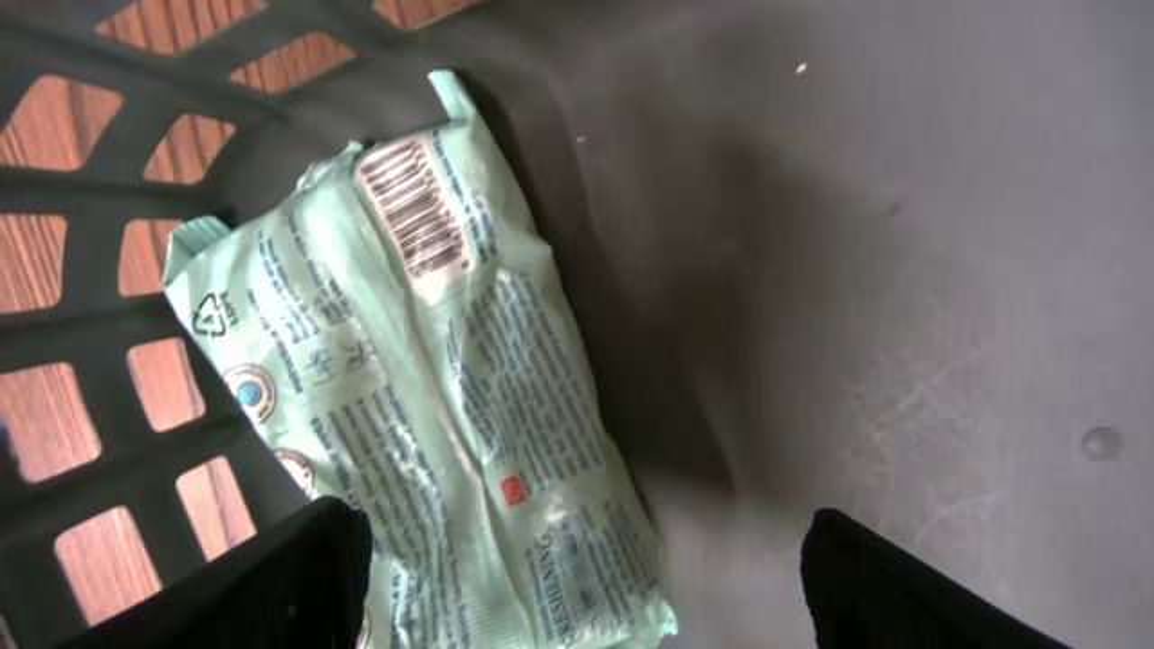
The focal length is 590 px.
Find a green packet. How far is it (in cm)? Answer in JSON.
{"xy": [374, 314], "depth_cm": 11.6}
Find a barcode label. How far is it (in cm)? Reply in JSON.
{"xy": [393, 172], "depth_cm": 11.0}
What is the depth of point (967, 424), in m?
0.118
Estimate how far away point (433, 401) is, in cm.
11.8
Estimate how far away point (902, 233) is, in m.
0.114
